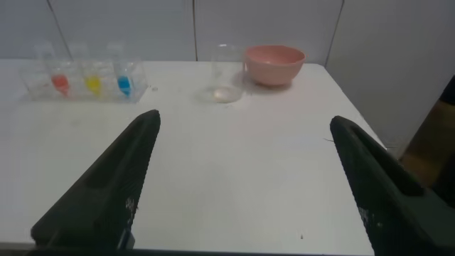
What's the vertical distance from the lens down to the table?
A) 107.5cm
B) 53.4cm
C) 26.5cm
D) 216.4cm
C)
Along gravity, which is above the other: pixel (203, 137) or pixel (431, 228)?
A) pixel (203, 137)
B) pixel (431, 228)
B)
